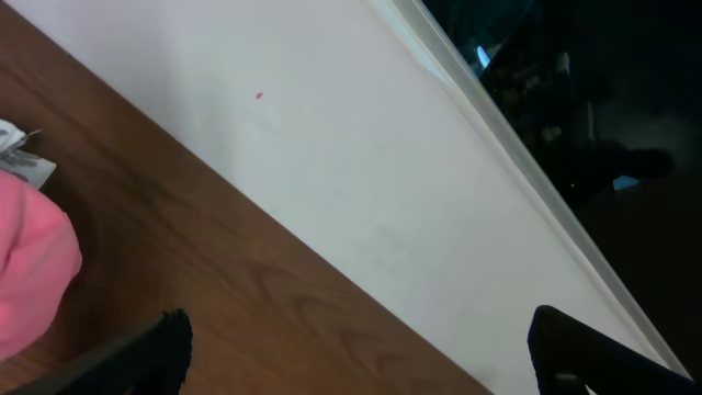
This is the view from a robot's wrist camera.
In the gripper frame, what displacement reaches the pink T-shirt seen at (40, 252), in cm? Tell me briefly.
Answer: You'd move 23.8 centimetres left, 8.3 centimetres down and 15.0 centimetres forward.
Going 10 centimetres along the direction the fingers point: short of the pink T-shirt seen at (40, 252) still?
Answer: Yes.
